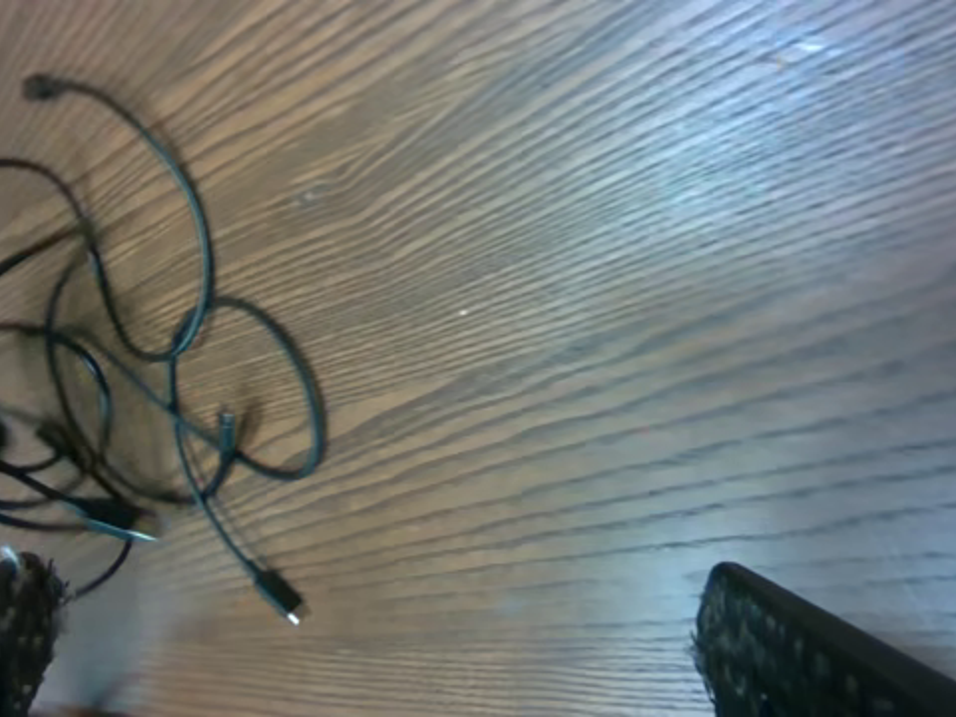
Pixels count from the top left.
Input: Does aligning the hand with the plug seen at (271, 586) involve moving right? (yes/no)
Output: no
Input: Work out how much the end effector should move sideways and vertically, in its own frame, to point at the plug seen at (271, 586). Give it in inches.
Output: 2.5 to the left, 7.1 down
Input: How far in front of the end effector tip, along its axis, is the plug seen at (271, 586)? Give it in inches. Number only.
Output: 7.3
